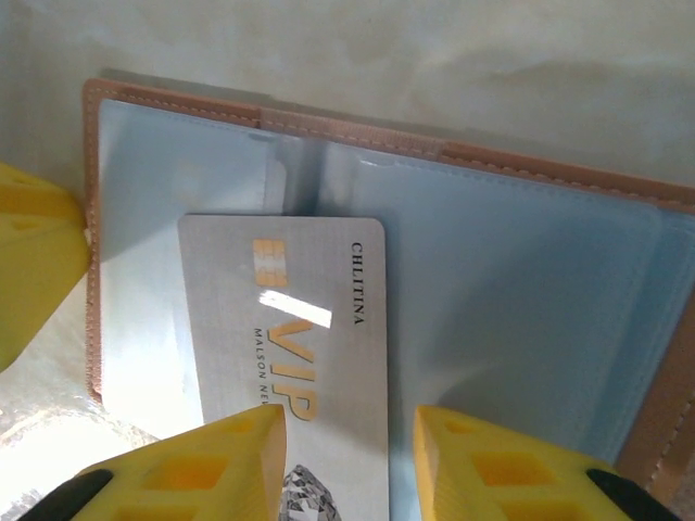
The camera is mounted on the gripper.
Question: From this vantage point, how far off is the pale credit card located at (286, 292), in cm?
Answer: About 10.0 centimeters.

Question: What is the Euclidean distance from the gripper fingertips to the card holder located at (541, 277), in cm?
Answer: About 5.0 centimeters.

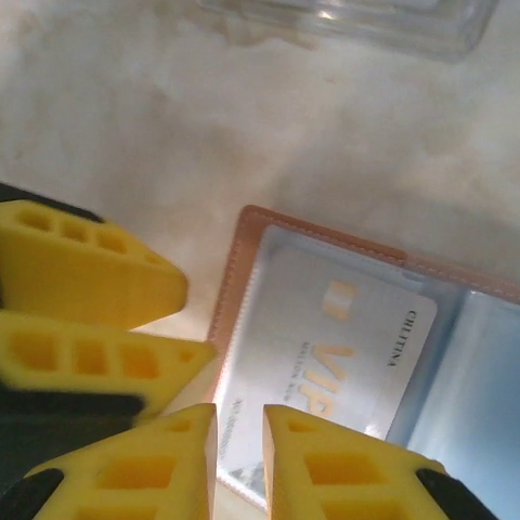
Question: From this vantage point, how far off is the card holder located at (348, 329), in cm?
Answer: About 13.2 centimeters.

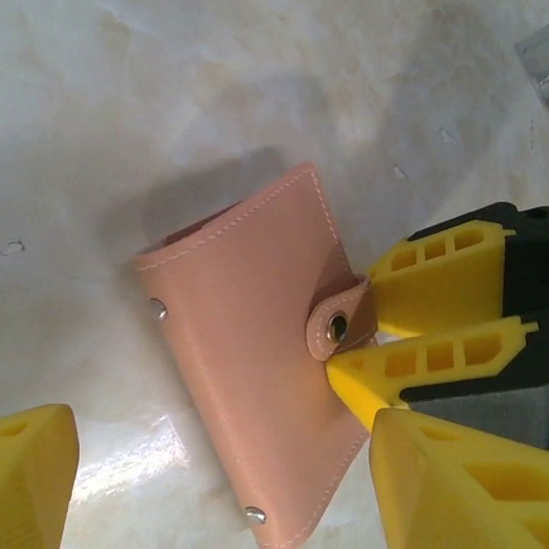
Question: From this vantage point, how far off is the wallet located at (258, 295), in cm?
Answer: About 14.8 centimeters.

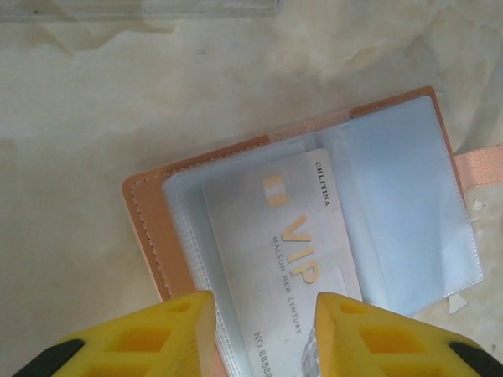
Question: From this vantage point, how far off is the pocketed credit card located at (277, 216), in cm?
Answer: About 12.4 centimeters.

